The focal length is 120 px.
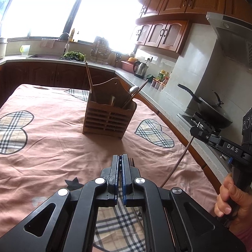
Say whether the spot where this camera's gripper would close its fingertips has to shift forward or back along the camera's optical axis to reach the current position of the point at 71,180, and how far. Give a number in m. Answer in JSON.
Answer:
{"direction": "forward", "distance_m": 0.094}

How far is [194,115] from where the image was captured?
2.443 ft

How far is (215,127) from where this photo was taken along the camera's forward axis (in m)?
0.653

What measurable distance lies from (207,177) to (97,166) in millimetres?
504

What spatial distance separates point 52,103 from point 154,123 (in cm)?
48.9

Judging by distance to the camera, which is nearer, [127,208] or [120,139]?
[127,208]

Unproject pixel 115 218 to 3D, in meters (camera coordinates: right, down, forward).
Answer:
(-0.019, 0.192, 0.193)

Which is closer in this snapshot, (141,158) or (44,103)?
(141,158)

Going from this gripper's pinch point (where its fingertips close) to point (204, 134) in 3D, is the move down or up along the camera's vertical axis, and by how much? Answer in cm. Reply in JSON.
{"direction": "up", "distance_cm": 2.1}

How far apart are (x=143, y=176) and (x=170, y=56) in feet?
4.693

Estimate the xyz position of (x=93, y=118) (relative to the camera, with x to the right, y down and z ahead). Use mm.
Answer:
(-96, -22, 349)

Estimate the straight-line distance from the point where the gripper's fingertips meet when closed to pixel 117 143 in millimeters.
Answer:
263

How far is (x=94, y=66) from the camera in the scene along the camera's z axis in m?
1.254

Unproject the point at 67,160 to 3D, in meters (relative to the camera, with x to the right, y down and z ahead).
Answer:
(-0.143, 0.086, 0.262)

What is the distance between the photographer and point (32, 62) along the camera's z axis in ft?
2.868

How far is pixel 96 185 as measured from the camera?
0.231 feet

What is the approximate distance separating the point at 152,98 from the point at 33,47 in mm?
1841

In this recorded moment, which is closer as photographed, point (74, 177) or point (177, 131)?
point (74, 177)

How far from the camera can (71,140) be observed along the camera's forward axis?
322mm

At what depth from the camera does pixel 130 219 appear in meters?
0.200

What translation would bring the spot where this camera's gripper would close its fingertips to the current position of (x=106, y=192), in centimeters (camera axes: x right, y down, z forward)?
(-0.5, 0.9, -5.9)

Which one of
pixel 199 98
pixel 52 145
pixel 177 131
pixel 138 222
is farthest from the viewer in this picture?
pixel 199 98

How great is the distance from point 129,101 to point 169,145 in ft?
0.850

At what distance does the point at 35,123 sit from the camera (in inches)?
12.08

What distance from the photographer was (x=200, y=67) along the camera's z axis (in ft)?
2.479

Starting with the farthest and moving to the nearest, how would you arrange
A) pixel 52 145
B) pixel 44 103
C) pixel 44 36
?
pixel 44 36 → pixel 44 103 → pixel 52 145

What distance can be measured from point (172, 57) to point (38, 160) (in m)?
1.614
